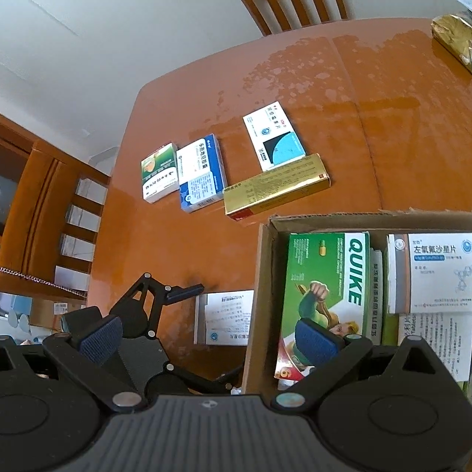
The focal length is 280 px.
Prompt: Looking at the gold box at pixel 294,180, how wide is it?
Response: about 4.5 centimetres

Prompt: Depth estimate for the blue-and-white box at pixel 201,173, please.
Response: about 38.5 centimetres

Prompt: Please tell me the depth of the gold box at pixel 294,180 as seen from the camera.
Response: about 30.8 centimetres

